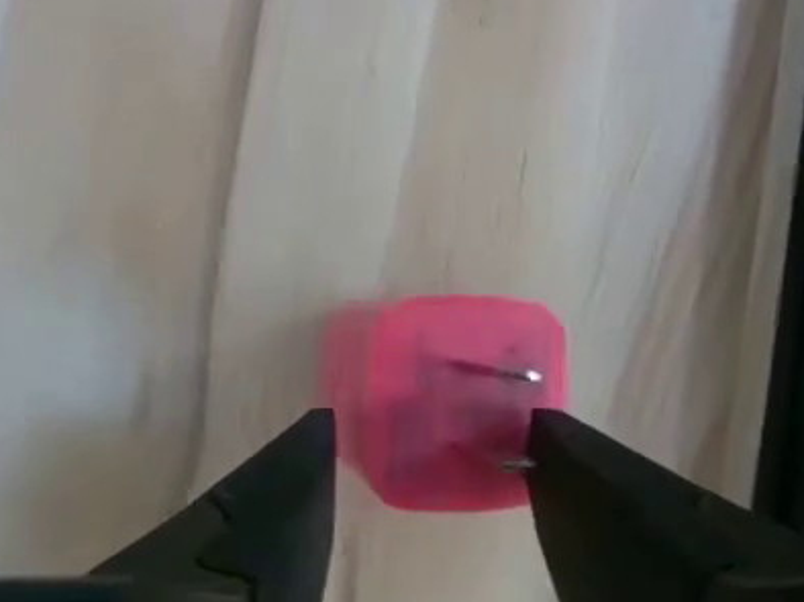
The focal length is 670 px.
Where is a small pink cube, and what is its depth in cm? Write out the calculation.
Position in the image: (445, 400)
Opposite edges: (444, 294), (444, 511)
Span in the image = 511 - 294 = 217 px
Actual span ≈ 3.4 cm
Distance from the camera = focal length * actual span / span in the image = 670 * 3.4 / 217 = 10.5 cm
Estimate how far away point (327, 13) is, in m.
0.138
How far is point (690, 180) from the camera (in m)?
0.149
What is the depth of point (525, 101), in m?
0.144
